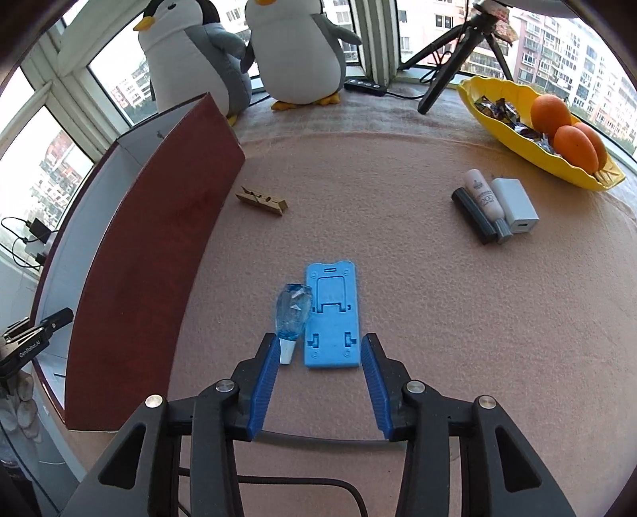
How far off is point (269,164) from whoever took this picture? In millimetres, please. 251
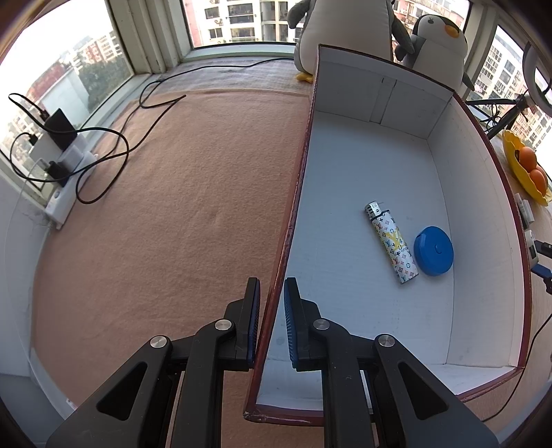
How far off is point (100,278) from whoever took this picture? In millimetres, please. 171
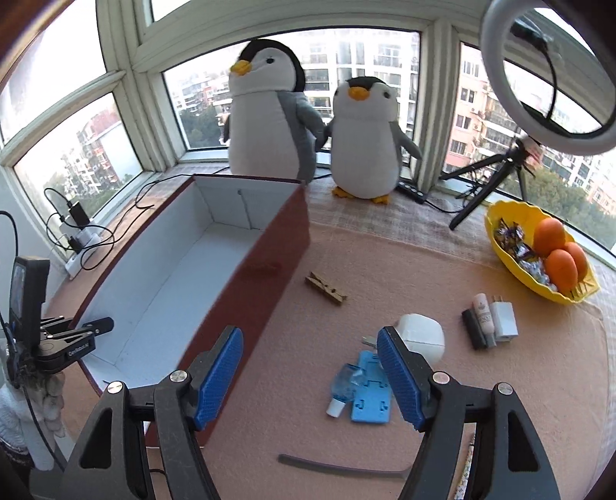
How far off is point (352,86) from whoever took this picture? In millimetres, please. 265
